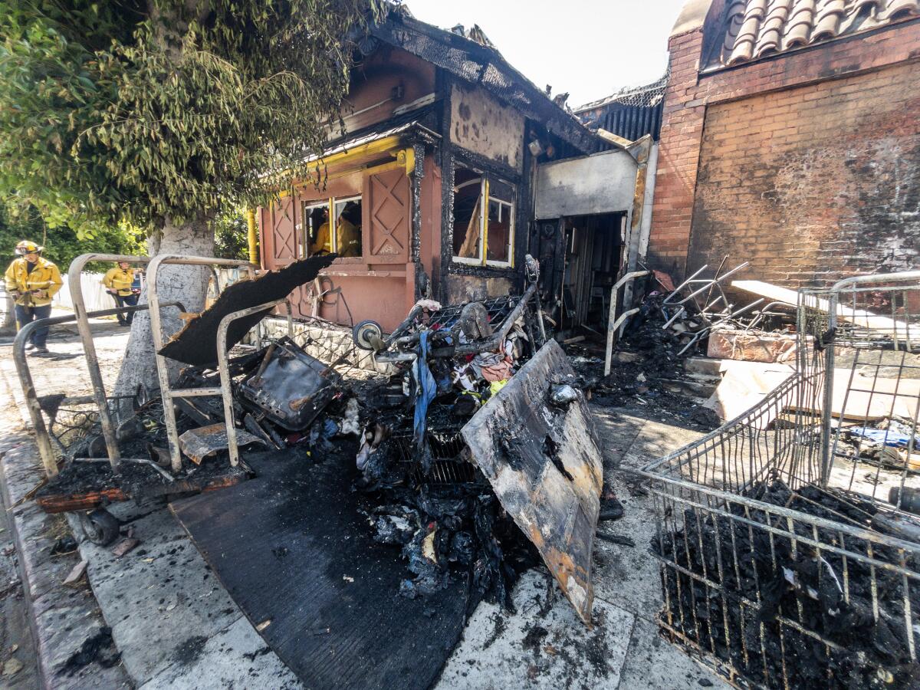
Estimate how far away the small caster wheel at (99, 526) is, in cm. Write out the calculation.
Opposite edges: (81, 526), (120, 526)
Physical size ≈ 25.0 cm
Size in the image = 120 - 81 = 39 px
Focal length ≈ 360 px
Distance = focal length × physical size / size in the image = 360 × 25.0 / 39 = 230.8 cm
